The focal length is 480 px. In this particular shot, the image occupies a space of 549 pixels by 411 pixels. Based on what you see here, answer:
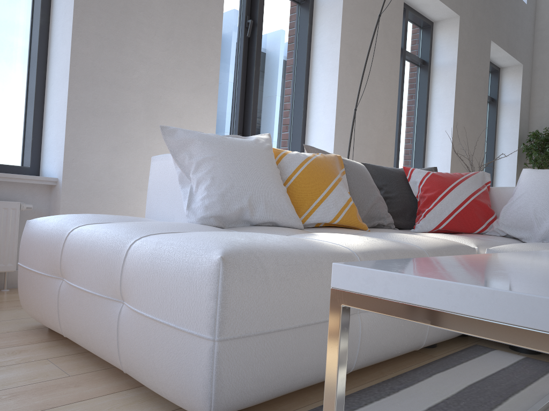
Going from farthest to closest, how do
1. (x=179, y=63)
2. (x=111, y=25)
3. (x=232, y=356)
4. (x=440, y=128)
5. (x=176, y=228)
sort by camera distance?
(x=440, y=128)
(x=179, y=63)
(x=111, y=25)
(x=176, y=228)
(x=232, y=356)

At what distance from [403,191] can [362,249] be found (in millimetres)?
1531

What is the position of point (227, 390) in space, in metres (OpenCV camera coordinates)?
(-0.10, 0.39, 1.00)

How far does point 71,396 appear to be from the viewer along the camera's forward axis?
121 cm

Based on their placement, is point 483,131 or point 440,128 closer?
point 440,128

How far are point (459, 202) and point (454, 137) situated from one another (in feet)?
11.6

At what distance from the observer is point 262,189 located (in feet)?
6.24

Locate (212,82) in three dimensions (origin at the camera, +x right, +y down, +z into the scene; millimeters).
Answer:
(-418, -835, 3211)

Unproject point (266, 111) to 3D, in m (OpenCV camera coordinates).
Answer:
(-0.07, -0.83, 4.21)

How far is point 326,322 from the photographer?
1213 mm

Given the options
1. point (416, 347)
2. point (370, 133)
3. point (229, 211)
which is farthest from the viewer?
point (370, 133)

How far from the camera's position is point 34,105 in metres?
2.74

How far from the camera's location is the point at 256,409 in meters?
1.20

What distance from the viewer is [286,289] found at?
111 cm

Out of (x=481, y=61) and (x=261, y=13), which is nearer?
(x=261, y=13)

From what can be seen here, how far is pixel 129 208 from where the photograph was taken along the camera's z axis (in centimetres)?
282

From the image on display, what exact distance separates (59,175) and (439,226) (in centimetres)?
208

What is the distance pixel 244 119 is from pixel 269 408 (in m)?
3.05

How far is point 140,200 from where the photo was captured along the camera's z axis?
9.41 ft

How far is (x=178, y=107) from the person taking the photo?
303 cm

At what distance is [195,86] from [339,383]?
2763 millimetres

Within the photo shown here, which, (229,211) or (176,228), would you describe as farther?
(229,211)

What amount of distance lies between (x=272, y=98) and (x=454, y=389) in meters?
3.28
